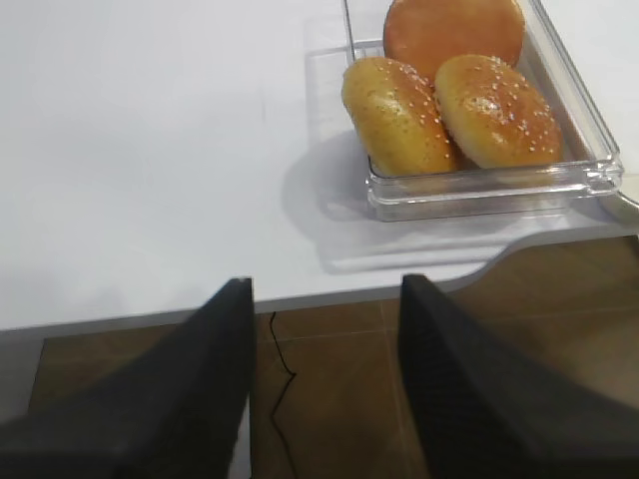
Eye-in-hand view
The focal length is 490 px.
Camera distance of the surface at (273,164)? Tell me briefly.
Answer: It's about 34.6 cm away.
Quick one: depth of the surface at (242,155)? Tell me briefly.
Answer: Roughly 35.2 cm.
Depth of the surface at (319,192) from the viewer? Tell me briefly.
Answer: About 32.9 cm.
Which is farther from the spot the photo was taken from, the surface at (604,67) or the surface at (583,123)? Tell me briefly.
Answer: The surface at (604,67) is the more distant one.
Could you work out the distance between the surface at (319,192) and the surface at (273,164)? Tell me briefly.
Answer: roughly 4.2 cm
